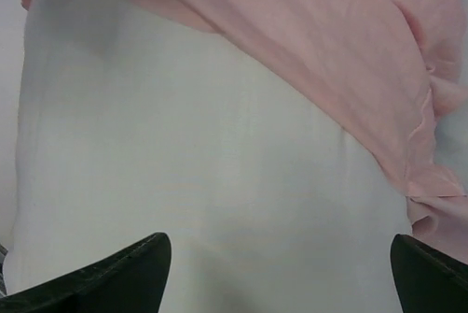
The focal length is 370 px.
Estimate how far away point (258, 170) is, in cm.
20.1
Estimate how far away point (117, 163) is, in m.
0.204
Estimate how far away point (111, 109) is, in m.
0.205
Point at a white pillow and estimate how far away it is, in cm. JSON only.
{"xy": [155, 129], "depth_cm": 20.3}
